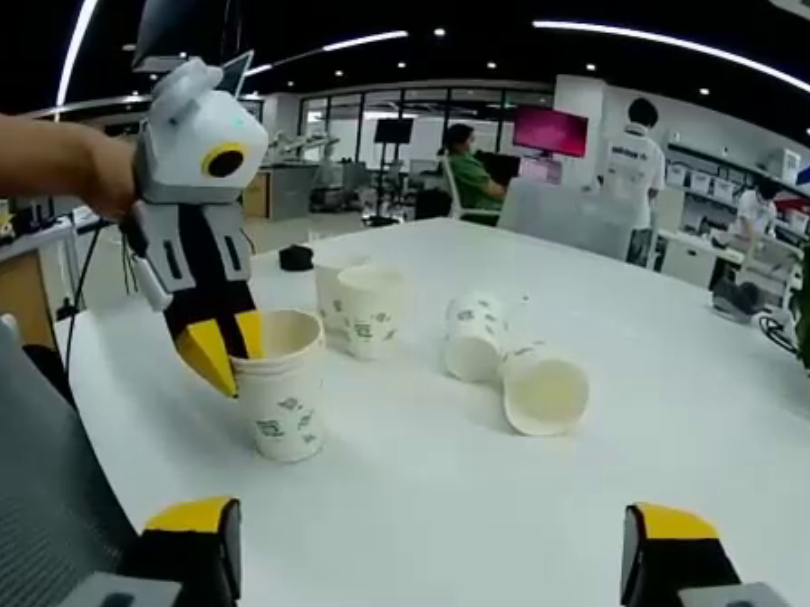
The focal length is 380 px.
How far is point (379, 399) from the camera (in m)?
0.326
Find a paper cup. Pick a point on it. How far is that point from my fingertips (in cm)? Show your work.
Where the fingertips would meet: pixel (459, 472), depth ≈ 12.8 cm
Paper cup: pixel (374, 290), depth ≈ 37.2 cm
Forward = object depth − fingertip depth = 37.2 − 12.8 = 24.4 cm
Right of the fingertips ≈ -6.4 cm
Down from the fingertips ≈ -8.0 cm
Straight-line distance = √(forward² + right² + down²) = √(24.4² + (-6.4)² + (-8.0)²) = 26.5 cm
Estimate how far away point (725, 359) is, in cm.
45.8
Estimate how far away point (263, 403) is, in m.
0.219
